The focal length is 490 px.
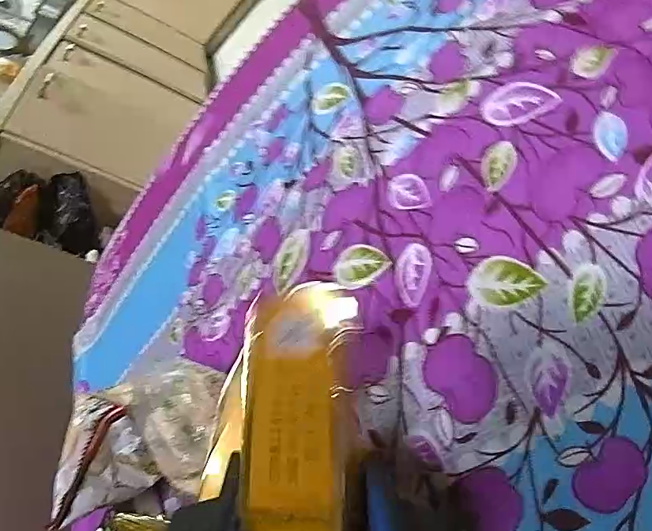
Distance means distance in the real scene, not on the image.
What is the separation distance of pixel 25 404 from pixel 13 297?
184 mm

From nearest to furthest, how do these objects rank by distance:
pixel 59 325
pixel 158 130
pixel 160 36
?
1. pixel 59 325
2. pixel 158 130
3. pixel 160 36

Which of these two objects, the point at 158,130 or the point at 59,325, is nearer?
the point at 59,325

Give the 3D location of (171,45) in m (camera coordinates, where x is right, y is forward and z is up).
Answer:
(-0.713, 2.076, 1.074)

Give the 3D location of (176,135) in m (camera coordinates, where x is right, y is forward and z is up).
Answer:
(-0.485, 1.523, 0.441)

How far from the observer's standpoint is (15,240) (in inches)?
28.32

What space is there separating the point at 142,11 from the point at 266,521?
2.664 meters

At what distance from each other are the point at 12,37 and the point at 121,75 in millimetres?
1183

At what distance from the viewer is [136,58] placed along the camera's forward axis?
1.714m

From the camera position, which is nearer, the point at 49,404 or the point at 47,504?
the point at 47,504

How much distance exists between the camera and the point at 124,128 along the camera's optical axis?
4.371 ft

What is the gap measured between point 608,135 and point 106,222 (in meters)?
1.238

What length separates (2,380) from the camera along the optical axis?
1.853 feet

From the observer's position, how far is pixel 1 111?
1000 mm

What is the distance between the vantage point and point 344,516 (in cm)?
9.4

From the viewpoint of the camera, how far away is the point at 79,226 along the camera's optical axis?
3.487ft

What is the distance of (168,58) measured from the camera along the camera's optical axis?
1960mm
